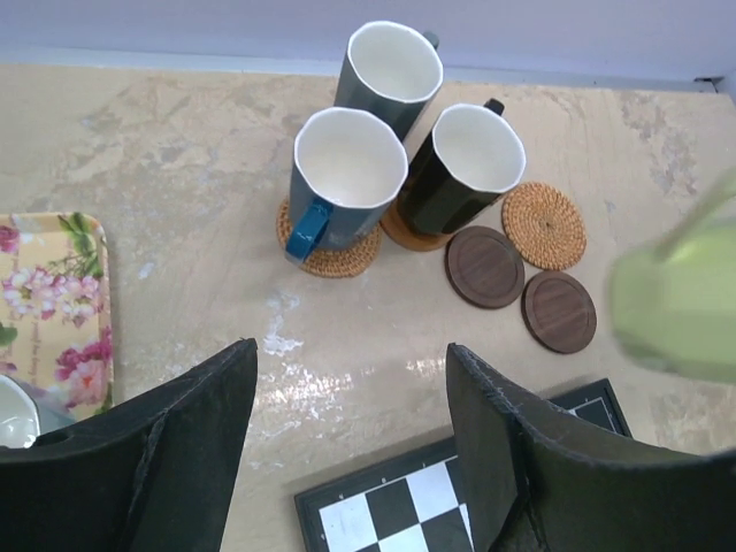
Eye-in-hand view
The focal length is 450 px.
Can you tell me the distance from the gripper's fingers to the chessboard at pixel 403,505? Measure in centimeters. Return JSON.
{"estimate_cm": 25.0}

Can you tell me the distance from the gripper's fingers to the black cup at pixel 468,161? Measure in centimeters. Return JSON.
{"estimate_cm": 27.6}

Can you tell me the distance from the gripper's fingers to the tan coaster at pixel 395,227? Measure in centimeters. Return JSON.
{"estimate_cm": 30.4}

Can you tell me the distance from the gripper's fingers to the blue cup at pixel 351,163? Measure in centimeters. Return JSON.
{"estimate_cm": 21.8}

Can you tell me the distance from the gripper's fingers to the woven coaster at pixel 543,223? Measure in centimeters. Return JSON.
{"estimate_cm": 41.2}

